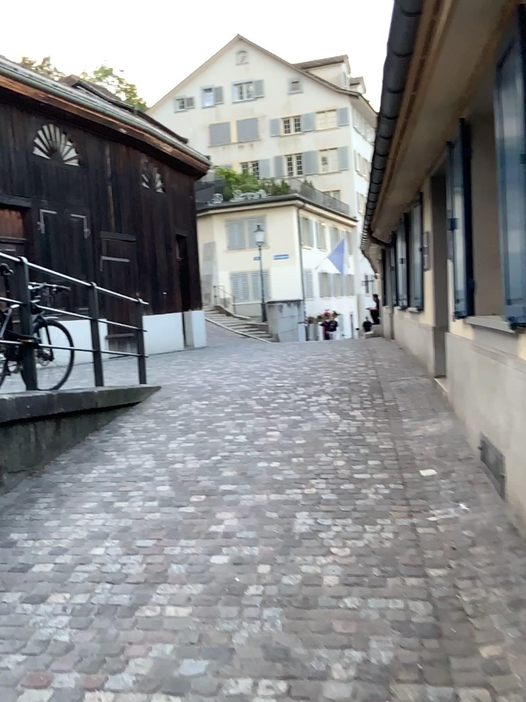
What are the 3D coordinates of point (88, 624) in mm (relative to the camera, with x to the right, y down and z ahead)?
(-679, 1065, 2943)

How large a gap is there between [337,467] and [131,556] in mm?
1784

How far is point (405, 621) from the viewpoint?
2.86m

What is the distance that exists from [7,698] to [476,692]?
1504mm

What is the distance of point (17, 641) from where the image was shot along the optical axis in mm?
2833

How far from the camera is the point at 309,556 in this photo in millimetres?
3492

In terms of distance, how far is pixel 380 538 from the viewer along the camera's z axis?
366 cm

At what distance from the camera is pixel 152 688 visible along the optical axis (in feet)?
8.16

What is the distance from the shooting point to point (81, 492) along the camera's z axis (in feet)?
15.1

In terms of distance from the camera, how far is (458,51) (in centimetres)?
384

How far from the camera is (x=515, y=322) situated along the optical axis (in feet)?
10.5

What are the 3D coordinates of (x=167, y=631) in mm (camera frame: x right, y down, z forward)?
(-362, 1058, 2857)

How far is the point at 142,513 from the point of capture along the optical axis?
13.7 ft

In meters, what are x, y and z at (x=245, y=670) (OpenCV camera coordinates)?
(-0.06, 1.08, 2.57)

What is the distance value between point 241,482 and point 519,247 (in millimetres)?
2350
